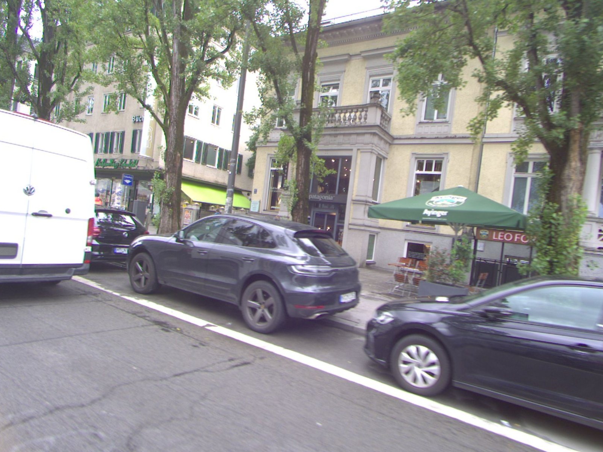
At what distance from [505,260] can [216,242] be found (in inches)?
408

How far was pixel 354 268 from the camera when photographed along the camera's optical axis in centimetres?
579

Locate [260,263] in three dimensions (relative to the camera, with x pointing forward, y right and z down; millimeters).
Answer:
(5341, -570, 521)

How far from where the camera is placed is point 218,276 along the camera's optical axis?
589 centimetres

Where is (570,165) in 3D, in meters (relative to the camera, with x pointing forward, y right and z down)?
(7.15, 5.38, -1.15)

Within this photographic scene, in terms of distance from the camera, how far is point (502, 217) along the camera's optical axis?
7.41 m

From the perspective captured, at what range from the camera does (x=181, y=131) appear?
48.9 feet

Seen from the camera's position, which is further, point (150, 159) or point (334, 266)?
point (150, 159)

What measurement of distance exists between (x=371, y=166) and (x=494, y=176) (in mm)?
4774

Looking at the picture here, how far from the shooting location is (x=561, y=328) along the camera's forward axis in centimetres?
322

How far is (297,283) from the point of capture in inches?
200

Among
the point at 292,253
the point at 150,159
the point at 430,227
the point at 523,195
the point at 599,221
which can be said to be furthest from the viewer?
the point at 150,159

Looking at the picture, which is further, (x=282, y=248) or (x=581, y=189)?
(x=581, y=189)

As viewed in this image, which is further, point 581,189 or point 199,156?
point 199,156

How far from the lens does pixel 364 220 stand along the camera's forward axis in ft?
49.6

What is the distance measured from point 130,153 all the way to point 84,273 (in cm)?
2462

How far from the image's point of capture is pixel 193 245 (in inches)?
243

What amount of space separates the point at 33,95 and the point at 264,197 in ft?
43.3

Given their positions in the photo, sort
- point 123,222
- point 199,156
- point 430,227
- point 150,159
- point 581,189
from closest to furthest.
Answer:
1. point 581,189
2. point 123,222
3. point 430,227
4. point 150,159
5. point 199,156

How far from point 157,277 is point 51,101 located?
20.9 metres

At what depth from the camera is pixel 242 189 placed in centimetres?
3108

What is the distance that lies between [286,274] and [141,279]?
3.36 metres

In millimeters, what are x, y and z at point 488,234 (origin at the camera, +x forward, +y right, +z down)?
(12388, 6435, 292)
